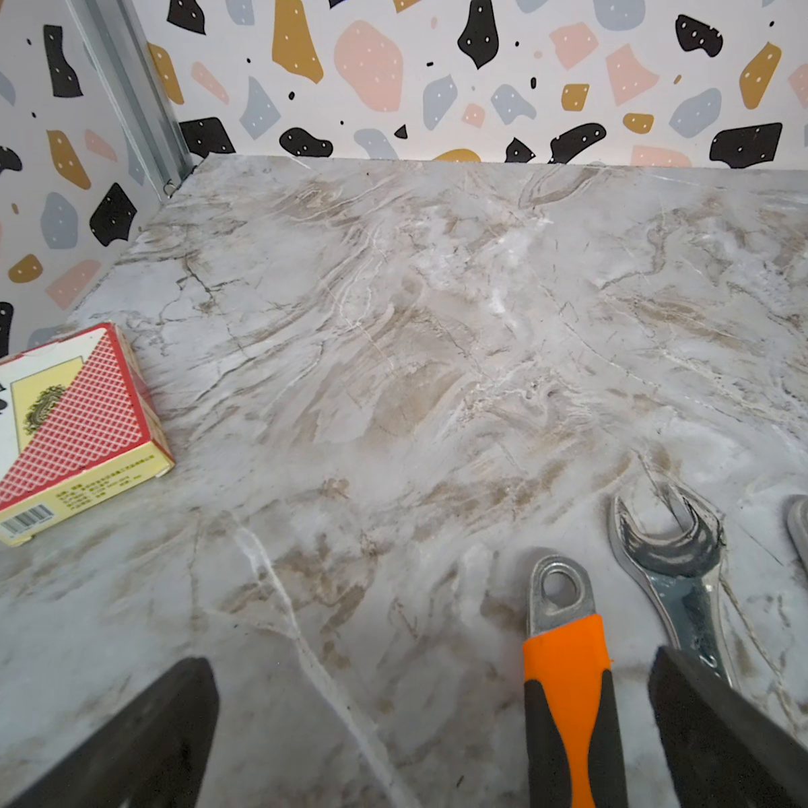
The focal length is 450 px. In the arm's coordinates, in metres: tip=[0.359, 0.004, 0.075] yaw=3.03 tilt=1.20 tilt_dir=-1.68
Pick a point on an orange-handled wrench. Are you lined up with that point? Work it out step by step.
Orange-handled wrench: at (569, 699)
Where the gripper would land, going straight down: (436, 734)
Offset right in the picture ≈ 0.041 m
Offset up in the picture ≈ 0.006 m
Picture right, in the arm's axes = (cos(yaw), sin(yaw)) = (cos(3.03), sin(3.03)) = (-0.994, 0.111)
Picture up, in the arm's axes = (-sin(yaw), cos(yaw)) = (-0.111, -0.994)
Move = offset right · picture right + offset up · picture up = 0.041 · (-0.994, 0.111) + 0.006 · (-0.111, -0.994) = (-0.041, -0.001) m
Target = tip + move = (0.359, 0.004) + (-0.041, -0.001) = (0.318, 0.003) m
Distance to move = √((-0.041)² + (-0.001)²) = 0.041 m
Lined up (within 0.02 m)? 0.041 ≥ 0.02, so no
